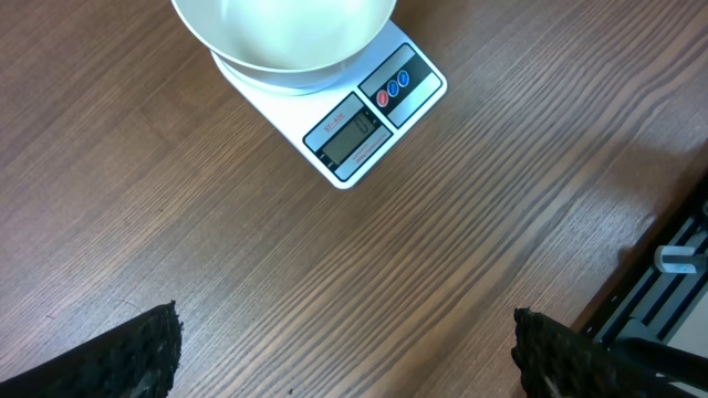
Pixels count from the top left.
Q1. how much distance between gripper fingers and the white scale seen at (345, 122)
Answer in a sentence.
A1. The Euclidean distance from the gripper fingertips to the white scale seen at (345, 122) is 25.6cm.

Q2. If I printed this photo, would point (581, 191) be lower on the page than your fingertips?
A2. No.

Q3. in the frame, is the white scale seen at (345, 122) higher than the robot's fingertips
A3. Yes.

